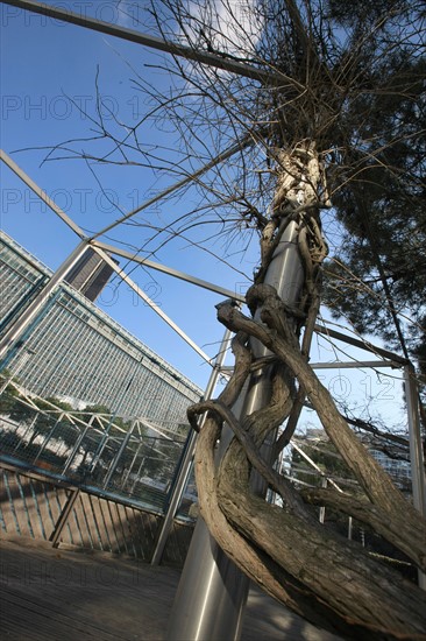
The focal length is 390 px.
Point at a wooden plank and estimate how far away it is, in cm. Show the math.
Pixel: (36, 509)
Edge pixels: (30, 478), (42, 539)
Apparent span = √((42 − 30)² + (539 − 478)²) = 62 px
Actual span ≈ 62.9 cm
Depth = focal length × actual span / apparent span = 390 × 62.9 / 62 = 395.7 cm
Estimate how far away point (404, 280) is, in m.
3.981
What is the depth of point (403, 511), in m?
1.132
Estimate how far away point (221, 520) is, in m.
1.178
